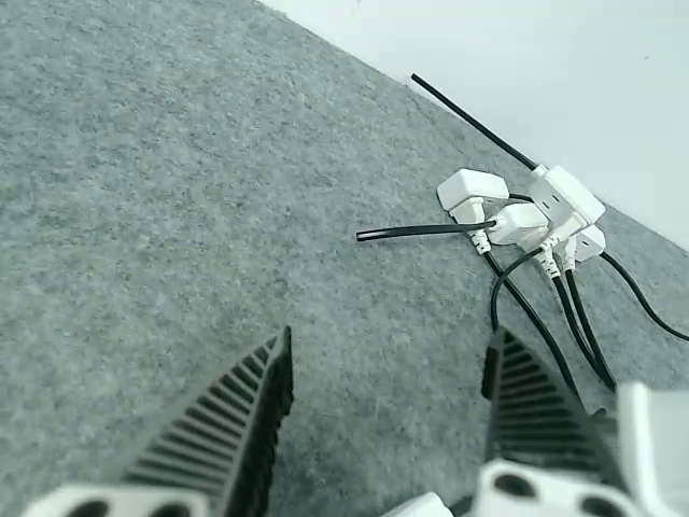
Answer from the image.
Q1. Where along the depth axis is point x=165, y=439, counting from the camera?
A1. 83 millimeters

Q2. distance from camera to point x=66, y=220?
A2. 204 millimeters

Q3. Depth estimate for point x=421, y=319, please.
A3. 284 millimeters

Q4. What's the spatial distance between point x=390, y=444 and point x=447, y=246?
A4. 158 millimeters

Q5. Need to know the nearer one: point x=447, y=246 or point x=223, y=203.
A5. Point x=223, y=203

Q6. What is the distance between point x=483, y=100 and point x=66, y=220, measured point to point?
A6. 383 millimeters

